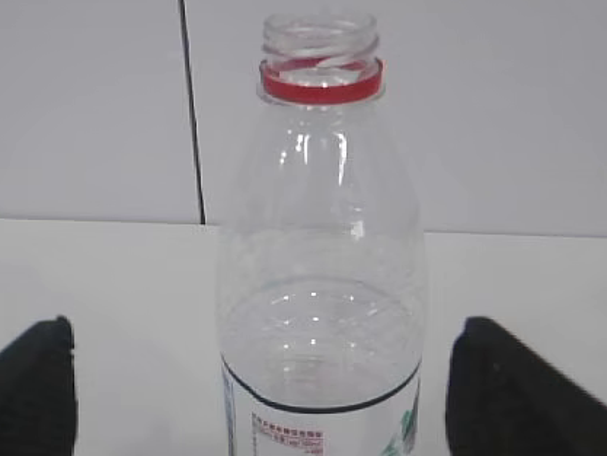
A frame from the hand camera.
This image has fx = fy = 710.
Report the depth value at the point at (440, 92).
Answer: 18.1 inches
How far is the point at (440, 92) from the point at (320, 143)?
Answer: 11.9 inches
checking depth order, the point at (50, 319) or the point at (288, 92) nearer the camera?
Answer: The point at (288, 92)
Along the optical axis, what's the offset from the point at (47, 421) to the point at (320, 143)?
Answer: 2.9 inches
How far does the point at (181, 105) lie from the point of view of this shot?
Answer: 19.2 inches
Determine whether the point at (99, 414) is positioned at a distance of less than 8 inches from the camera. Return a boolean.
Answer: False
